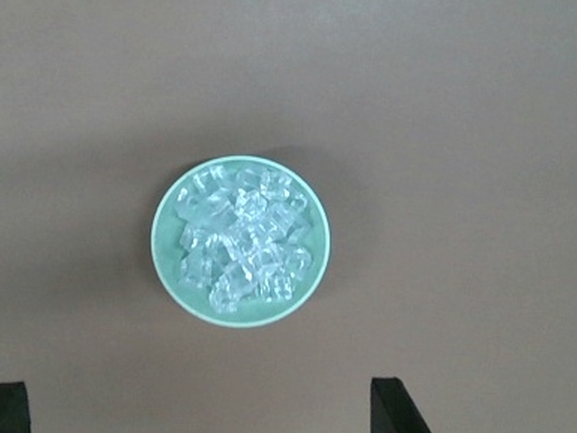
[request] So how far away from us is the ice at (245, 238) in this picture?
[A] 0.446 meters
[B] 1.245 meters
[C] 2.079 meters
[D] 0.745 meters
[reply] [A]
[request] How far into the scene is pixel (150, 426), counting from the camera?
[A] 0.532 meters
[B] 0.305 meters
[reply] [A]
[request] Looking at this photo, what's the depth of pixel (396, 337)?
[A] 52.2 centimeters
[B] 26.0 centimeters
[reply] [A]
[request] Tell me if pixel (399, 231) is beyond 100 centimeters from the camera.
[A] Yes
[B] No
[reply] [B]
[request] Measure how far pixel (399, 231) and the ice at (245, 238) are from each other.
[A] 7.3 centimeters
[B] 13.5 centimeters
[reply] [B]
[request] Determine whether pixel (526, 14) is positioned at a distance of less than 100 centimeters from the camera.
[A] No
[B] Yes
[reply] [B]
